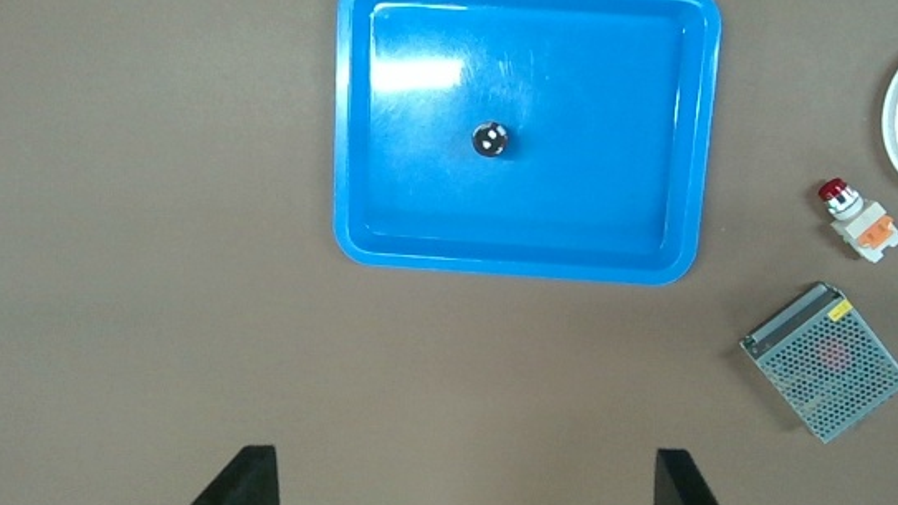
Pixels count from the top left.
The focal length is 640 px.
To point the jaws dead-on at the blue tray at 520,259, how much should they move horizontally and vertically in the gripper's frame, in m? Answer in JSON. Count right and up as positive. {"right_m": 0.022, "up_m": 0.008}
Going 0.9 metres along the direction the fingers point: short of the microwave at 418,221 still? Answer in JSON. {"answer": null}
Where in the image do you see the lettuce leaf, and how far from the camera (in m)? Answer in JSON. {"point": null, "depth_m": null}
